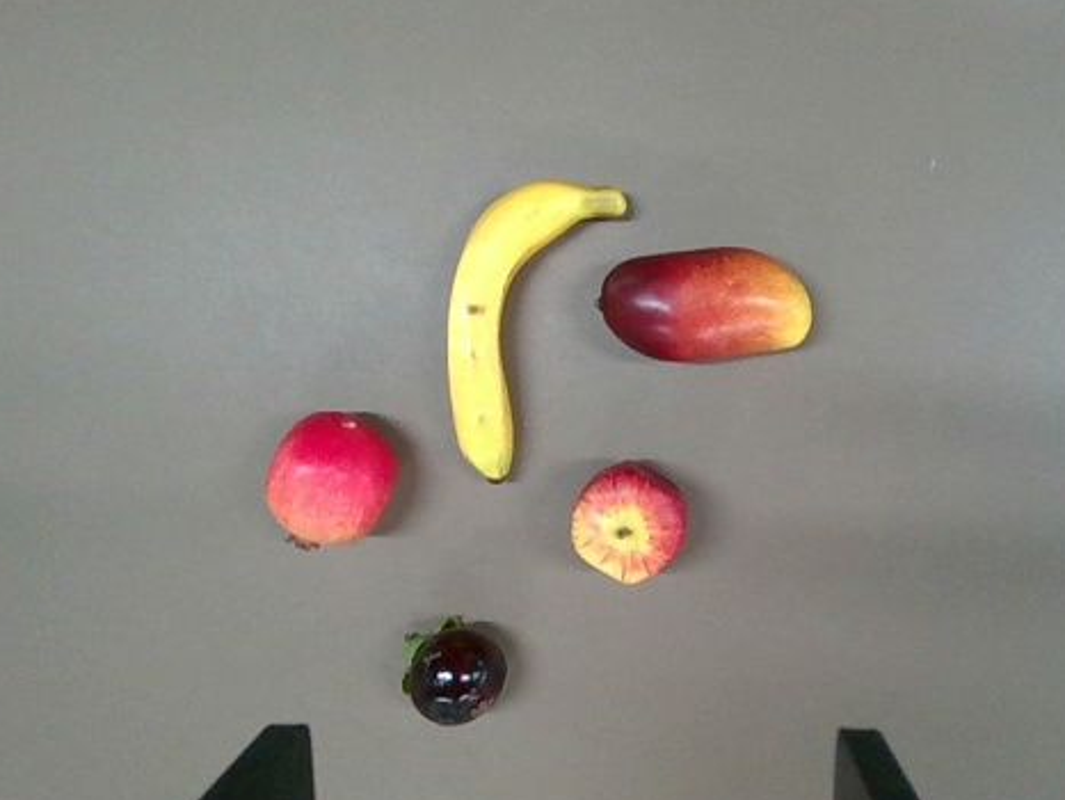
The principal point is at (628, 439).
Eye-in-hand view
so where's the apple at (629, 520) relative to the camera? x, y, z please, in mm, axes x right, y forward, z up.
0, 506, -46
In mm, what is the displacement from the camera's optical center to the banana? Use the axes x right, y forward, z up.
-56, 520, 133
